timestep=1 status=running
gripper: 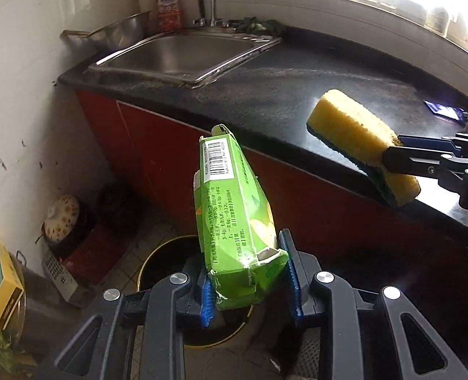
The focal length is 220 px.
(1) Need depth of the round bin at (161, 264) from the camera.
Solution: About 48.0 cm from the camera.
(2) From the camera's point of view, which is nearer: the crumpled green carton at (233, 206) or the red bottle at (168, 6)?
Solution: The crumpled green carton is in front.
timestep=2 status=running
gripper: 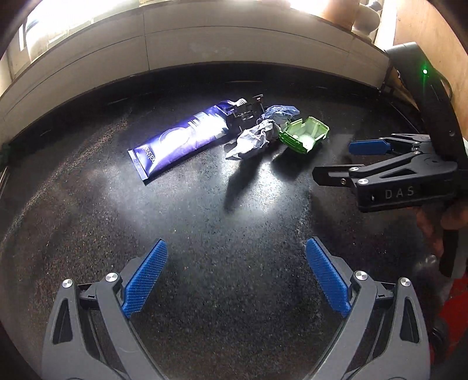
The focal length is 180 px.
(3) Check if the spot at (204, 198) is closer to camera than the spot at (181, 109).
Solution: Yes.
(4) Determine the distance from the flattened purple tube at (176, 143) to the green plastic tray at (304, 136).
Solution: Looks like 14.3 cm.
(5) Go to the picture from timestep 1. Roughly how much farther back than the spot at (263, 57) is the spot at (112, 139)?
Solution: The spot at (112, 139) sits 27.4 cm further back.
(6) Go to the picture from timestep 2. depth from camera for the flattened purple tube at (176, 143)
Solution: 17.1 cm, roughly.
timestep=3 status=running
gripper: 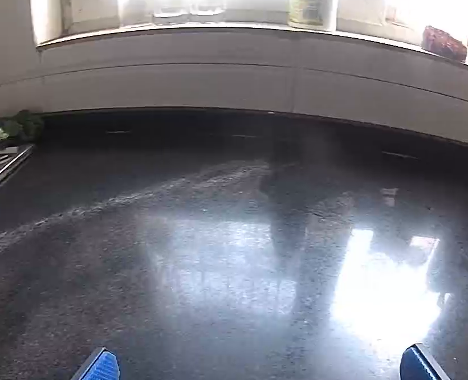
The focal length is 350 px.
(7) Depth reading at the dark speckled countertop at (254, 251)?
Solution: Looks like 31.7 cm.
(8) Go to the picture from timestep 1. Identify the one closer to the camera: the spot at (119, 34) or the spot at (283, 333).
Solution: The spot at (119, 34) is in front.
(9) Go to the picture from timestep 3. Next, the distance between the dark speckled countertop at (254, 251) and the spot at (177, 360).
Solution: The distance is about 13.0 cm.
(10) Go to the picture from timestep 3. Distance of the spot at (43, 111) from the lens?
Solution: Estimated at 57.9 cm.
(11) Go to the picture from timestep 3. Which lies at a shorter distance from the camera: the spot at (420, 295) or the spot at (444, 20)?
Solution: The nearer one is the spot at (420, 295).
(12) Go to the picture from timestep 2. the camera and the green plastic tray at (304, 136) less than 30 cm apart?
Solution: Yes.
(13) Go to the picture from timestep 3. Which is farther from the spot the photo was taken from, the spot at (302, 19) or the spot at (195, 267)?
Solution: It's the spot at (302, 19).
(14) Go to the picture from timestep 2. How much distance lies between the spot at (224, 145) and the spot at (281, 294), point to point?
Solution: Roughly 15.1 cm in a straight line.
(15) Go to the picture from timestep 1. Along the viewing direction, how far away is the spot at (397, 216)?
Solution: Around 25.0 cm.
